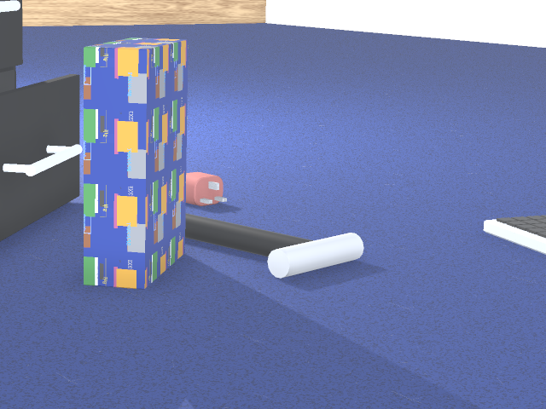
farther from camera: the hammer at (265, 242) or the plug at (204, 189)? Answer in a sentence.
Given the hammer at (265, 242) and the plug at (204, 189), the farther one from the lens is the plug.
farther from camera: the box at (134, 159) or the spot at (190, 192)? Answer in a sentence.
Given the box at (134, 159) and the spot at (190, 192), the farther one from the lens is the spot at (190, 192).
farther from camera: the spot at (52, 4) or the spot at (89, 162)? Answer in a sentence.
Given the spot at (52, 4) and the spot at (89, 162), the farther one from the lens is the spot at (52, 4).
